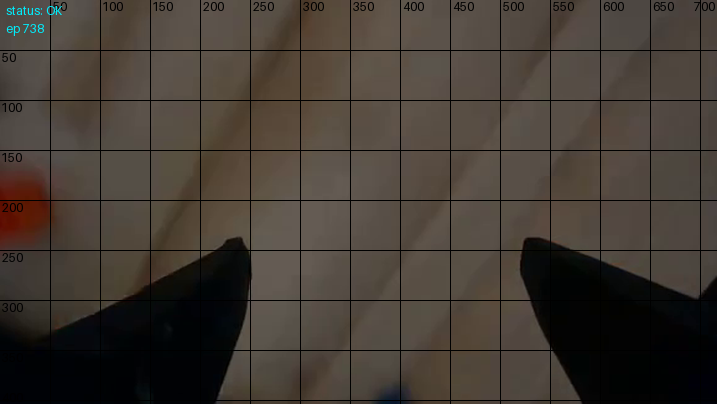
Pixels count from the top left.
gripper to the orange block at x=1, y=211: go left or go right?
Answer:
Left
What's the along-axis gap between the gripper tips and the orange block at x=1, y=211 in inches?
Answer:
4.1 inches
